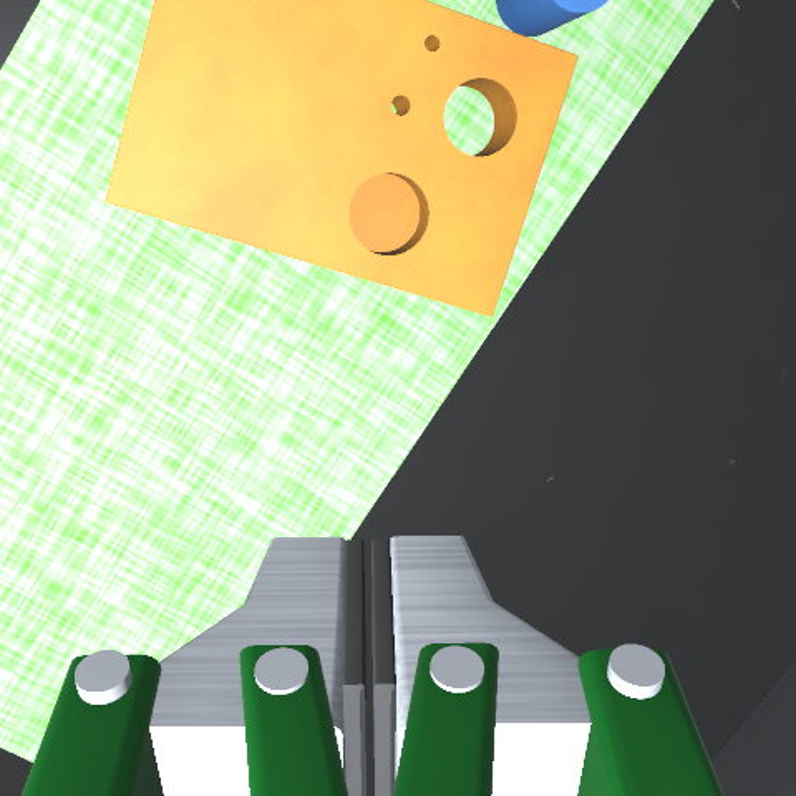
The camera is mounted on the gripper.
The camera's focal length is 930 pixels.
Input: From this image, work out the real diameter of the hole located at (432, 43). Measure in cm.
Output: 0.7 cm
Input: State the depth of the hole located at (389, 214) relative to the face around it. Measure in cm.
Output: 2.1 cm
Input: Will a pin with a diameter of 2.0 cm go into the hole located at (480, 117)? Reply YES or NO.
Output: YES
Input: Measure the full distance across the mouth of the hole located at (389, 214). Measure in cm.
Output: 3.6 cm
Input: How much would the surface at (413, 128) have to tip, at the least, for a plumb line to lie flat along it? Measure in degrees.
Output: 90°
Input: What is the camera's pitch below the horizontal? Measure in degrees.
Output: 73°
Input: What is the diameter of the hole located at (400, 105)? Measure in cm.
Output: 0.8 cm
